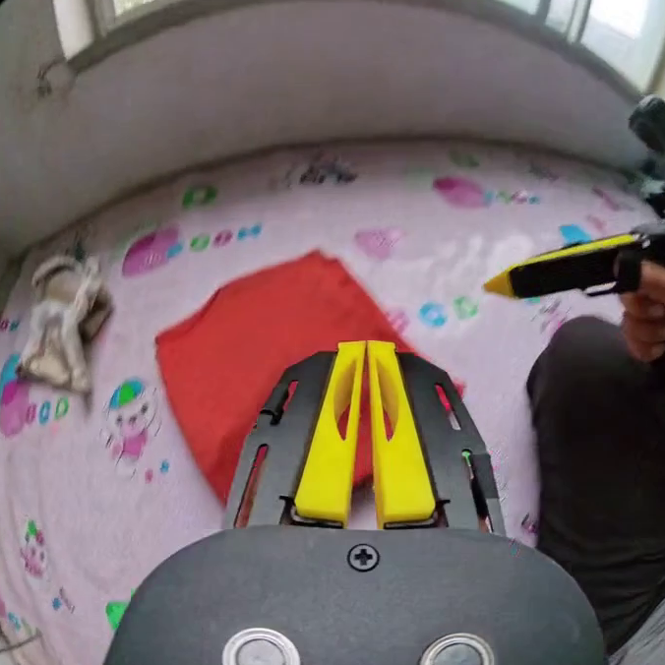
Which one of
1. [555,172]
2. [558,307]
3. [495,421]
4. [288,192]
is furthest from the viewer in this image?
[555,172]

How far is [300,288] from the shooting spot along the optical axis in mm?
351

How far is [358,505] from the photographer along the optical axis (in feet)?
0.871

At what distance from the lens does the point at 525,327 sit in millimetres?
376

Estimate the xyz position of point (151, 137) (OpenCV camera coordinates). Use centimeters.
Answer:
(-47.3, -50.1, 52.6)

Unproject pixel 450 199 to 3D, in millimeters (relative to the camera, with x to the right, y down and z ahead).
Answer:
(258, -303, 548)

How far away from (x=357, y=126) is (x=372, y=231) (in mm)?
424

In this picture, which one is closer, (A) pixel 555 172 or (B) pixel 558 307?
(B) pixel 558 307

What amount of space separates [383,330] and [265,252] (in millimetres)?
275

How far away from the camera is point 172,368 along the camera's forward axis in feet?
0.971

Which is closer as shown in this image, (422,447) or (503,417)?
(422,447)

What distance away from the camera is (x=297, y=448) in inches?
2.98

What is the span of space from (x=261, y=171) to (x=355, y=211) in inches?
11.64

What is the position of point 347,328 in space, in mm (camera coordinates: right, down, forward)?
(17, -5, 317)

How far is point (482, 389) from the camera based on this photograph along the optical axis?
12.96 inches

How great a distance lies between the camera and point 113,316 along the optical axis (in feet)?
1.407

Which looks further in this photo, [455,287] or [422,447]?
[455,287]

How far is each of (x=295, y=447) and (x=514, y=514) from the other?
1.097 ft

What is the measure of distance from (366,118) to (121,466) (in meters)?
0.930

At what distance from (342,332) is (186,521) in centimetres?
29.9

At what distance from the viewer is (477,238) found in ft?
1.583

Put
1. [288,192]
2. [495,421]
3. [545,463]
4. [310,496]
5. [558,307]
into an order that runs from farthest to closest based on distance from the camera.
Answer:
[288,192] → [558,307] → [495,421] → [545,463] → [310,496]

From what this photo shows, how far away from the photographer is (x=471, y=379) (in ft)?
1.110
